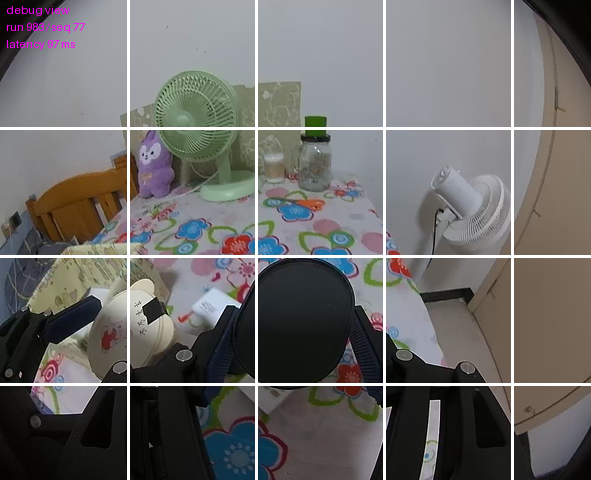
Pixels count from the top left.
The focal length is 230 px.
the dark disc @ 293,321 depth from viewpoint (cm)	10.7
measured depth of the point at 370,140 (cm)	59.7
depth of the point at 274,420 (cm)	17.9
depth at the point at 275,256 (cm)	36.6
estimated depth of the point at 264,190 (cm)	56.3
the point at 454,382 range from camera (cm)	5.7
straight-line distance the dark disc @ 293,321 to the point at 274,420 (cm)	15.0
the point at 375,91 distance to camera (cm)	49.5
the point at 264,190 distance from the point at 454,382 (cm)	56.3
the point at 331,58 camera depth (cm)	44.0
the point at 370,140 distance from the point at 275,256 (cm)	48.8
